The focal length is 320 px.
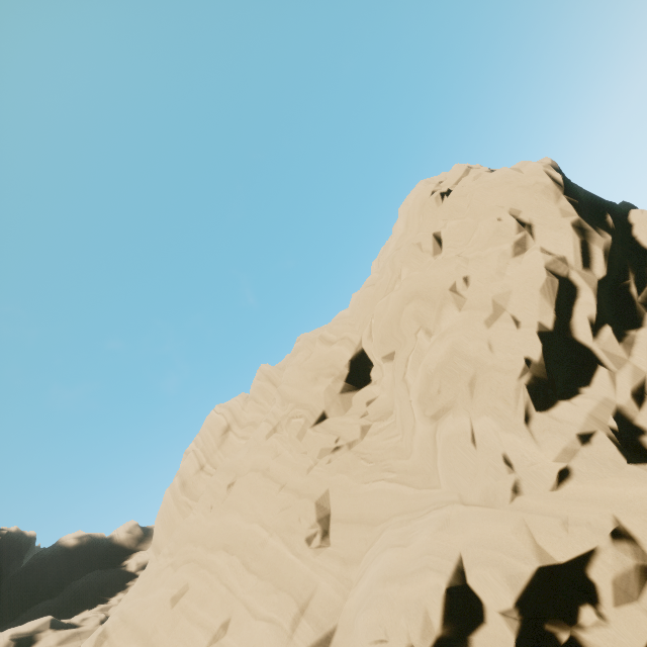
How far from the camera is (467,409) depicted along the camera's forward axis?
1066 centimetres

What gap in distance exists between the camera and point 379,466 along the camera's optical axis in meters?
14.1

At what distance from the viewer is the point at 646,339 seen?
10.2 meters

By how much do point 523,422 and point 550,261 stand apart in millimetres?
5826

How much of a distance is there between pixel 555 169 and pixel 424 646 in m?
17.2

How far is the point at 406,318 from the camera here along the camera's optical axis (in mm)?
13961

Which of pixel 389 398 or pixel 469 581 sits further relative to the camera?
pixel 389 398

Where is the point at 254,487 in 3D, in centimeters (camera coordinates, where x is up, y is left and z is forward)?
(-873, 368, 1719)

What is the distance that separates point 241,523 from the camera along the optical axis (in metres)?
15.2

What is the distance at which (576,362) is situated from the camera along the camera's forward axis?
412 inches

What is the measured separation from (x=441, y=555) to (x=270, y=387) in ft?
62.5

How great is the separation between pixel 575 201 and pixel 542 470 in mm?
10486

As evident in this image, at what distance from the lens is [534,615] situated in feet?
24.1

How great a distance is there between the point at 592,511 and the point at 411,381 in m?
6.47

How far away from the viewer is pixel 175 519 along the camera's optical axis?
70.8 feet

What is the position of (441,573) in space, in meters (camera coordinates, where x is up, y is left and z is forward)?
(-6.05, -2.85, 7.82)

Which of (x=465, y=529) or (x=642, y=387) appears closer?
(x=465, y=529)

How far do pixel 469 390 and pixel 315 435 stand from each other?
9168 mm

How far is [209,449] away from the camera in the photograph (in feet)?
80.9

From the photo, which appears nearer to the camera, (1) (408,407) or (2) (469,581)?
(2) (469,581)

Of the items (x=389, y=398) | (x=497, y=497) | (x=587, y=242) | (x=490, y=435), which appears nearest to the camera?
(x=497, y=497)

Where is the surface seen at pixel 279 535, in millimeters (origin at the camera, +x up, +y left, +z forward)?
(-8935, 1855, 13648)

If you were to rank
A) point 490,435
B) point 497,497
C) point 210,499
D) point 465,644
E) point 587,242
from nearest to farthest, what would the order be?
point 465,644
point 497,497
point 490,435
point 587,242
point 210,499
